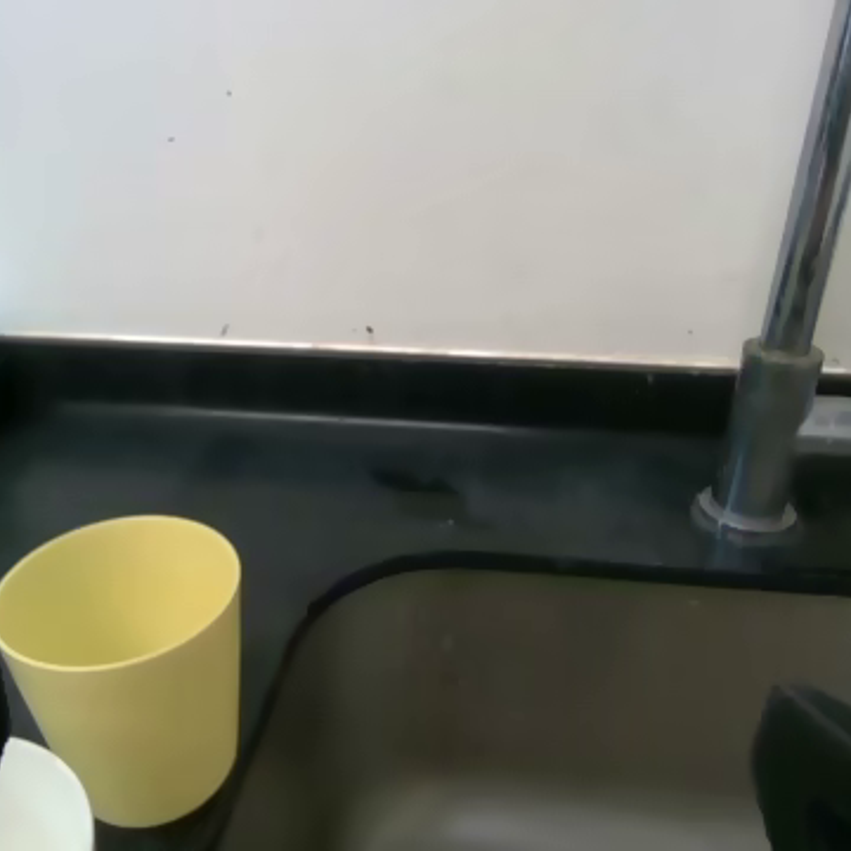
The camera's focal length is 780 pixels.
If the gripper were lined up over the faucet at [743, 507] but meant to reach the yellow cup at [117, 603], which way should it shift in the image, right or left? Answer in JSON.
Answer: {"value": "left"}
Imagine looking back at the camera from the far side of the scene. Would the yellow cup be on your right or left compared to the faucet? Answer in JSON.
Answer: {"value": "right"}
